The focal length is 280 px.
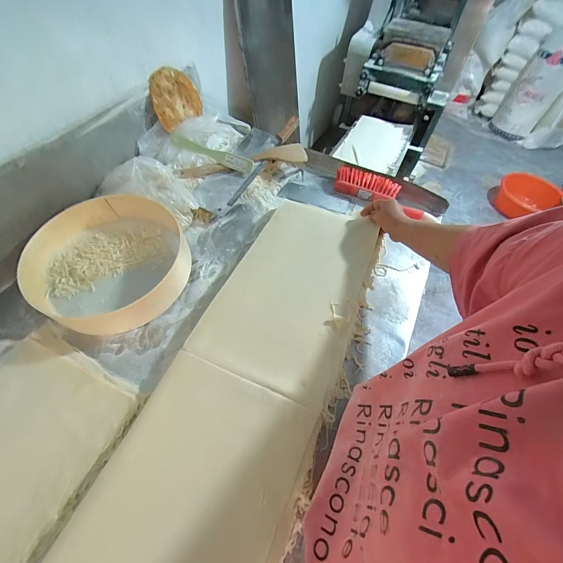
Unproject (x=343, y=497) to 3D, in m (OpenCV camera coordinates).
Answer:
(0.062, 0.216, 0.284)

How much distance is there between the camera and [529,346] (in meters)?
0.191

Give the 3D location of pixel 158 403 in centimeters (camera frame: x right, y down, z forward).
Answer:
(-19.0, 18.8, 43.6)

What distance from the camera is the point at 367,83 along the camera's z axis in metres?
1.468

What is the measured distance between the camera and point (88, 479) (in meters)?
0.408

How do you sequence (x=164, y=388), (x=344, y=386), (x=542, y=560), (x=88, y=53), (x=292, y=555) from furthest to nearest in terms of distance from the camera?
(x=88, y=53)
(x=344, y=386)
(x=164, y=388)
(x=292, y=555)
(x=542, y=560)

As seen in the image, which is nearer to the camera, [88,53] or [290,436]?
[290,436]

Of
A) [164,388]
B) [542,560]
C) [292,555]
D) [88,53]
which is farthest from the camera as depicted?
[88,53]

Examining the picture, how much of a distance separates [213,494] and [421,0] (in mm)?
2538

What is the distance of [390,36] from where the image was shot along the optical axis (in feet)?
4.663

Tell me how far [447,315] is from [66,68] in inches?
65.06

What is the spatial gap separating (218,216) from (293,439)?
52.7 centimetres

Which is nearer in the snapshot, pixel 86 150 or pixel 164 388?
pixel 164 388

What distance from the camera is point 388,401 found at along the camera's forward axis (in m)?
0.296

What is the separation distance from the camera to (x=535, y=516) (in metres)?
0.133

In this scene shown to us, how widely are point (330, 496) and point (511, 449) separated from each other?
0.194m

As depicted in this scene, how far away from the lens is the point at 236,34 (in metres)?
0.941

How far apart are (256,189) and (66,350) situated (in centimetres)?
57.1

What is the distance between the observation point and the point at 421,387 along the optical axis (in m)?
0.244

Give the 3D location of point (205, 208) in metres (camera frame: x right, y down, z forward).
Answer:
(-0.187, -0.181, 0.701)

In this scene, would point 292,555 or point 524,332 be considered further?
point 292,555

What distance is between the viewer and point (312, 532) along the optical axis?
0.898ft

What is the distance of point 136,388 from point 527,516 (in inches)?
20.08
